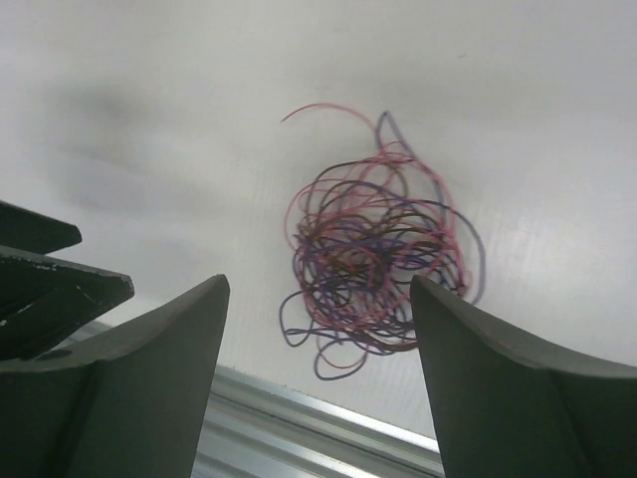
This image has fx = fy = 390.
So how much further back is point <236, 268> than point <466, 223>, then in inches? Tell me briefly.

Depth difference is 1.7 in.

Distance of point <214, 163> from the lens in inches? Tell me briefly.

Roughly 11.9 in from the viewpoint.

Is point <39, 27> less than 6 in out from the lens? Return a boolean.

false

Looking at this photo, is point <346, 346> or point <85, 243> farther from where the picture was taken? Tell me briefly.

Point <85, 243> is more distant.

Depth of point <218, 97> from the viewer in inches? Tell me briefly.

Roughly 11.8 in from the viewpoint.

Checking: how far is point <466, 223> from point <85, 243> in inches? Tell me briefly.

About 12.4 in apart.

